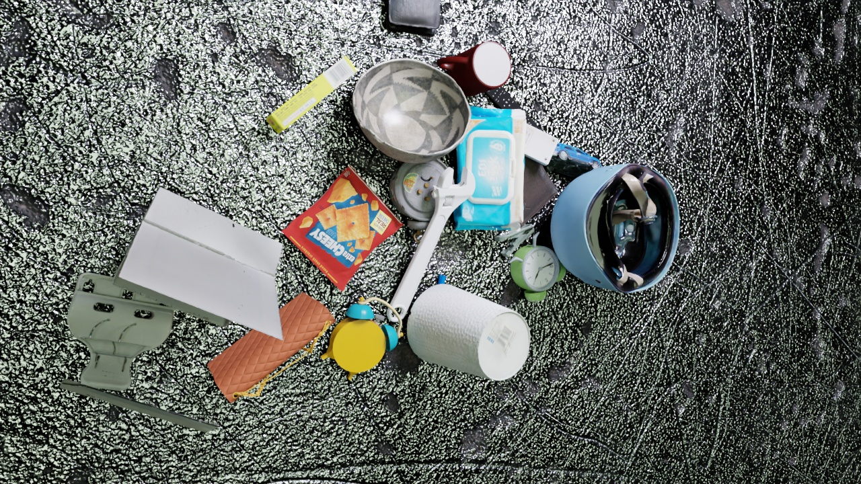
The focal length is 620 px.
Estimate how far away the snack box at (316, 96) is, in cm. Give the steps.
Opposite edges: (271, 127), (351, 63)
Physical span ≈ 15.2 cm
Apparent span = sqrt((351 - 271)^2 + (127 - 63)^2) = 102 px
Distance = focal length * physical span / apparent span = 620 * 15.2 / 102 = 92.4 cm
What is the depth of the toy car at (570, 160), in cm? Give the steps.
Opposite edges: (555, 148), (601, 166)
Physical span ≈ 8.8 cm
Apparent span = sqrt((601 - 555)^2 + (166 - 148)^2) = 49 px
Distance = focal length * physical span / apparent span = 620 * 8.8 / 49 = 111.3 cm
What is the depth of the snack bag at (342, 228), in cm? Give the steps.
Opposite edges: (311, 262), (377, 196)
Physical span ≈ 14.3 cm
Apparent span = sqrt((377 - 311)^2 + (262 - 196)^2) = 93 px
Distance = focal length * physical span / apparent span = 620 * 14.3 / 93 = 95.3 cm
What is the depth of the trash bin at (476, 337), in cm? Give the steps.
Opposite edges: (409, 313), (529, 353)
Physical span ≈ 19.6 cm
Apparent span = sqrt((529 - 409)^2 + (353 - 313)^2) = 126 px
Distance = focal length * physical span / apparent span = 620 * 19.6 / 126 = 96.4 cm
